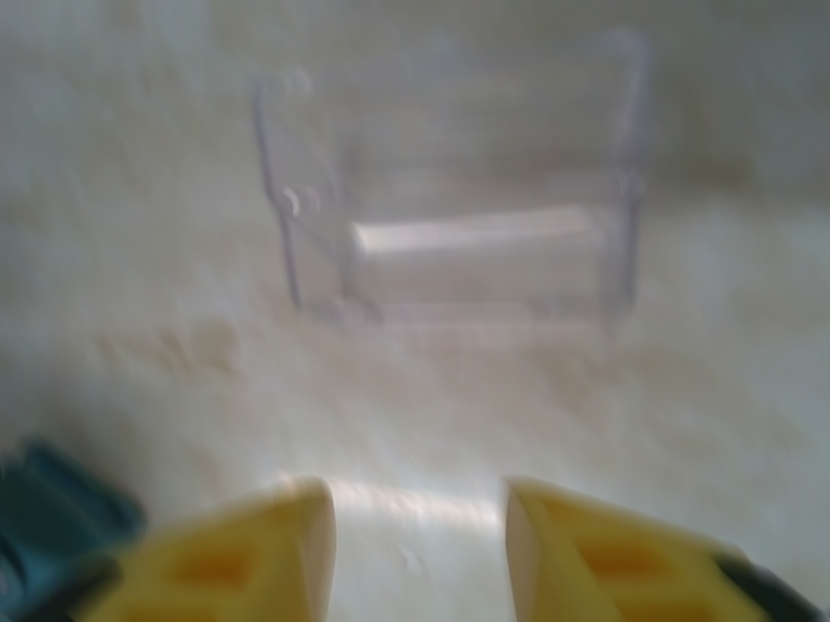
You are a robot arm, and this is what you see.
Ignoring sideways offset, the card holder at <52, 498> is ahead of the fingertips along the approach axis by 4.1 in.
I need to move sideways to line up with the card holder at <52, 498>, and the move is 6.6 in to the left.
